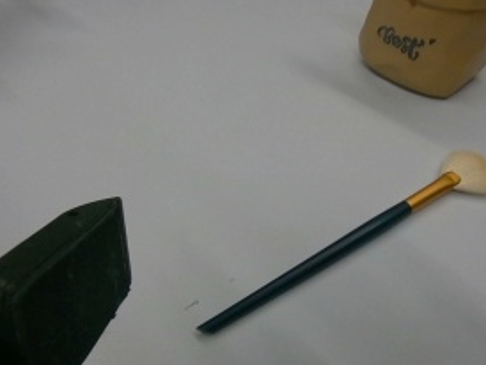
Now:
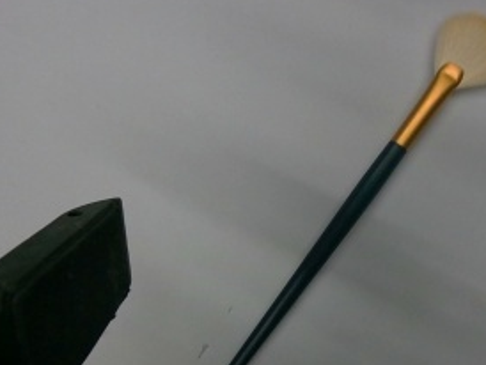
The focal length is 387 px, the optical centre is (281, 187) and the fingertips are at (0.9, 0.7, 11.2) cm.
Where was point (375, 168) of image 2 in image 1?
[387, 212]
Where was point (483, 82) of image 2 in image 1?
[473, 190]
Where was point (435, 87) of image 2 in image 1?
[439, 181]
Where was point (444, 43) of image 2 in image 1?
[449, 161]
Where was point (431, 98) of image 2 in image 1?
[437, 186]
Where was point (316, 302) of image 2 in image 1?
[309, 295]
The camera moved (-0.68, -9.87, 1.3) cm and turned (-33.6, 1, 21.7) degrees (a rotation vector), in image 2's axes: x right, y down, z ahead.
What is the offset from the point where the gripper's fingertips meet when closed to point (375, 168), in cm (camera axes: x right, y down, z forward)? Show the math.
In image 1: (387, 212)
Lens distortion: small
Without the rotation = (387, 212) rotated by (33.6, -1, -21.7) degrees = (352, -80)
Parallax in y = -80 - 168 = -248 px
Pixels from centre = -80 - 187 = -267 px
Depth = (focal length · move down - pixels from centre · move ahead) / parallax = (387 · (-9.87) - (-267) · 1.3) / (-248) = (-3819.69 - (-347.1)) / (-248) = -3472.59 / (-248) = 14.0 cm
Right of the camera = (x - centre x) · depth / focal length = (375 - 281) · 14.0 / 387 = 3.4 cm
Down from the camera = (y - centre y) · depth / focal length = (168 - 187) · 14.0 / 387 = -0.7 cm
From the fingertips = (right, down, depth) - fingertips = (3.4, -0.7, 14.0) - (0.9, 0.7, 11.2) = (2.5, -1.4, 2.8) cm
Between the fingers? no
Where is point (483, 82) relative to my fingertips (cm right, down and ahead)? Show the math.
In image 1: (473, 190)
Lens distortion: small
Without the rotation = (473, 190) rotated by (33.6, -1, -21.7) degrees = (448, -157)
Parallax in y = -157 - 82 = -239 px
Pixels from centre = -157 - 187 = -344 px
Depth = (focal length · move down - pixels from centre · move ahead) / parallax = (387 · (-9.87) - (-344) · 1.3) / (-239) = (-3819.69 - (-447.2)) / (-239) = -3372.49 / (-239) = 14.1 cm
Right of the camera = (x - centre x) · depth / focal length = (483 - 281) · 14.1 / 387 = 7.4 cm
Down from the camera = (y - centre y) · depth / focal length = (82 - 187) · 14.1 / 387 = -3.8 cm
From the fingertips = (right, down, depth) - fingertips = (7.4, -3.8, 14.1) - (0.9, 0.7, 11.2) = (6.5, -4.5, 2.9) cm
Between the fingers? no
